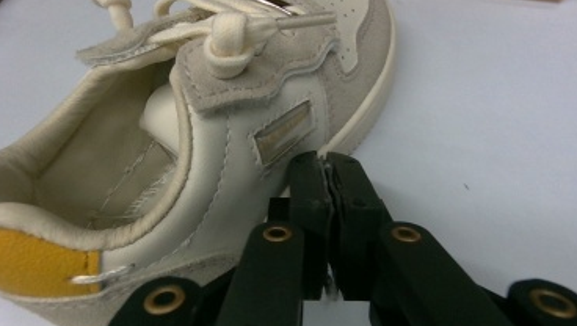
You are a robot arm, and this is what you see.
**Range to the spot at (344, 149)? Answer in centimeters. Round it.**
Around 11 cm.

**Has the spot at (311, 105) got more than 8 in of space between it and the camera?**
No.

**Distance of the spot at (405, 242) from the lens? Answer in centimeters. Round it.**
Around 7 cm.

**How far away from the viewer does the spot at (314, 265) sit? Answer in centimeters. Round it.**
Around 8 cm.

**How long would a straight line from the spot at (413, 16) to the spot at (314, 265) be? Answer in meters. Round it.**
Around 0.14 m.

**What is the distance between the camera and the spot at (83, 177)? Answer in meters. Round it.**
Around 0.11 m.

